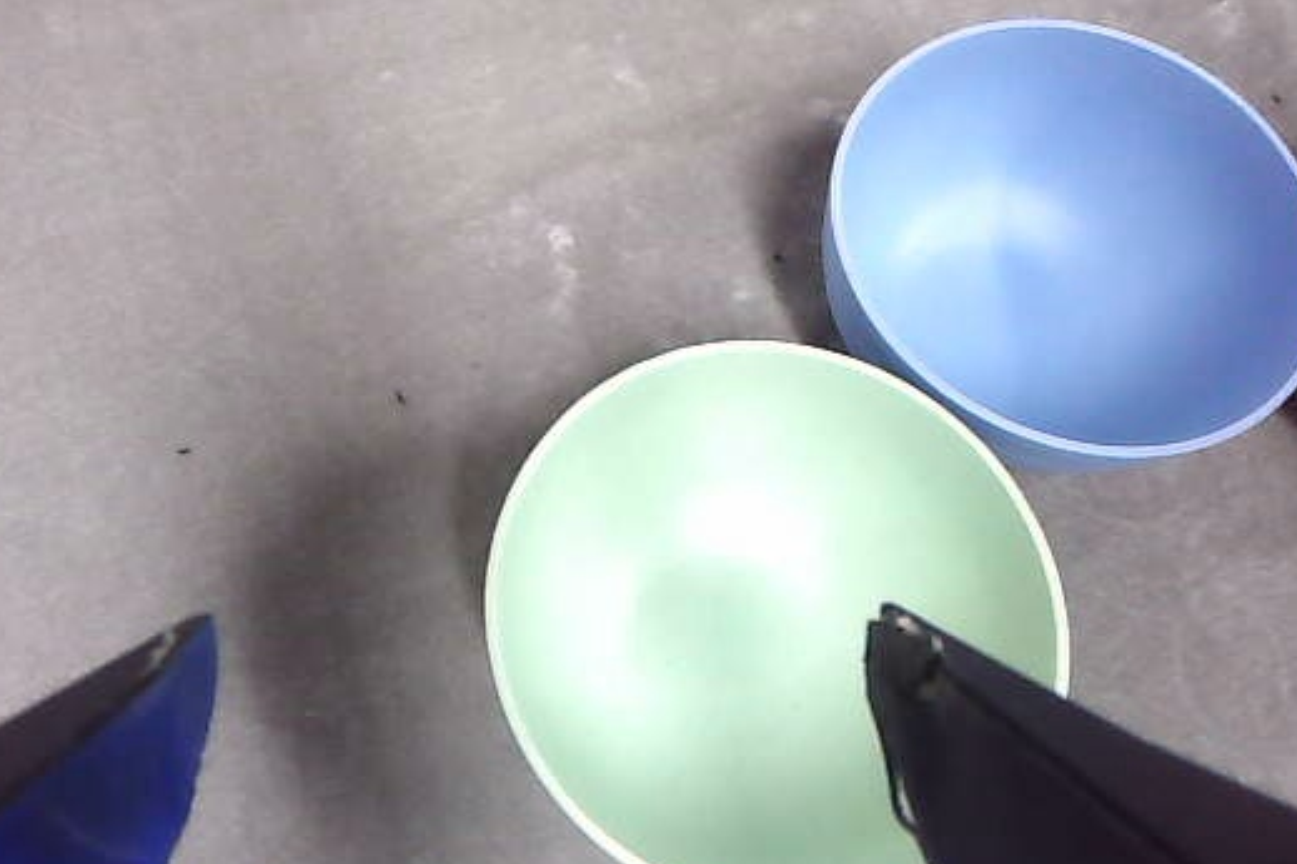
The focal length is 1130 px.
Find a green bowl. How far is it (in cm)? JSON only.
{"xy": [712, 522], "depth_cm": 37.2}
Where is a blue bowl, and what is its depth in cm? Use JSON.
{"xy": [1072, 234], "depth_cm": 41.3}
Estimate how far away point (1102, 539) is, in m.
0.38
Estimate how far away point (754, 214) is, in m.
0.43
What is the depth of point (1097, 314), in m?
0.40
